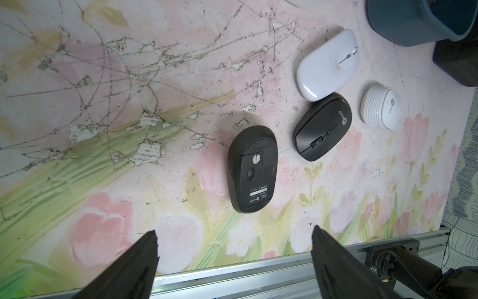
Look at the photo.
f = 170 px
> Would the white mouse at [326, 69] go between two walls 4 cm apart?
Nope.
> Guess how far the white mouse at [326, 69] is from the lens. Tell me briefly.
Seen from the camera, the white mouse at [326, 69] lies at a depth of 20.6 cm.
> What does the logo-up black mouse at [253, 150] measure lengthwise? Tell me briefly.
The longest visible dimension of the logo-up black mouse at [253, 150] is 9.1 cm.
